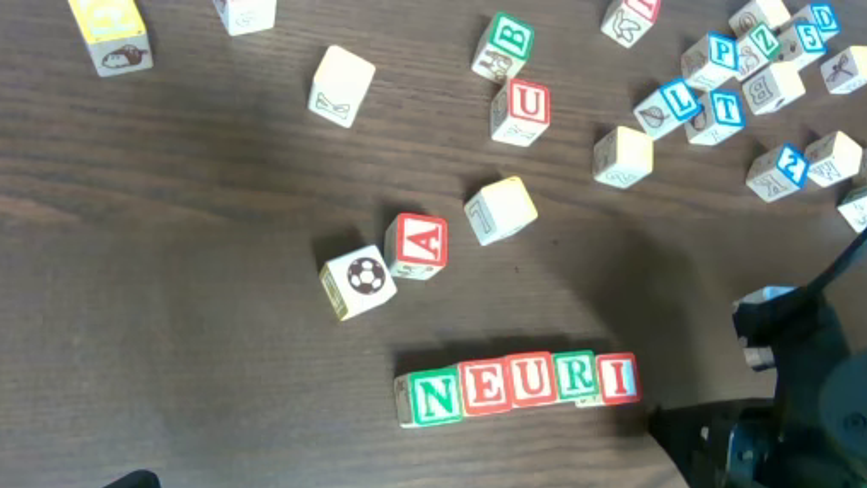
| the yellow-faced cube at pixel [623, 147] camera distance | 39 cm |
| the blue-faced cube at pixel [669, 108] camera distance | 41 cm |
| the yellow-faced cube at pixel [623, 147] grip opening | 4 cm |
